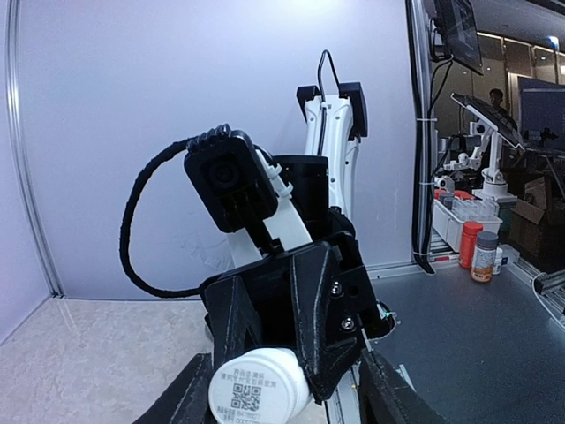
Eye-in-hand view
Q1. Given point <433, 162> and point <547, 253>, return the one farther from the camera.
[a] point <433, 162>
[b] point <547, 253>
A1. [b] point <547, 253>

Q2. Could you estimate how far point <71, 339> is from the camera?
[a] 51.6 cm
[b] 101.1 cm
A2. [a] 51.6 cm

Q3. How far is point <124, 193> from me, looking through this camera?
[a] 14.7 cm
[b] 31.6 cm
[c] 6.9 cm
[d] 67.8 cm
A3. [d] 67.8 cm

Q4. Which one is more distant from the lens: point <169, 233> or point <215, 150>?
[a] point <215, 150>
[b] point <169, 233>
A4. [b] point <169, 233>

